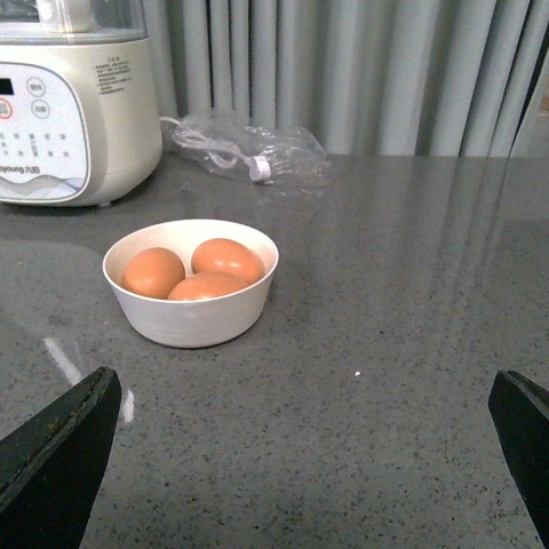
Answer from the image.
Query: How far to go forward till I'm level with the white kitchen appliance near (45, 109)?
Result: 36.3 cm
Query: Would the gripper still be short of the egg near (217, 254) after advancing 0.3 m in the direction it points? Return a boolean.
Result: False
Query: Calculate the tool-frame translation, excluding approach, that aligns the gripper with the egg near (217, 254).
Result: 3.9 cm left and 7.9 cm down
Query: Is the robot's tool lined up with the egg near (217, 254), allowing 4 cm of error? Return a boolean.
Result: False
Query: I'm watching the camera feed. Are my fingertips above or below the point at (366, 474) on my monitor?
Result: Above
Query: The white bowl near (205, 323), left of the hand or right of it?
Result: Left
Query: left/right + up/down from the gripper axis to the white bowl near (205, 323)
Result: 4.2 cm left and 9.3 cm down
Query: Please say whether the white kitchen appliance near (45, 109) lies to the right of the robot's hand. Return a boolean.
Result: False
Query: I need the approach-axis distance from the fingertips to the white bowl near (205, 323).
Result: 15.2 cm
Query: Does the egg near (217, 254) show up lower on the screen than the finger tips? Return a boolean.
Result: False
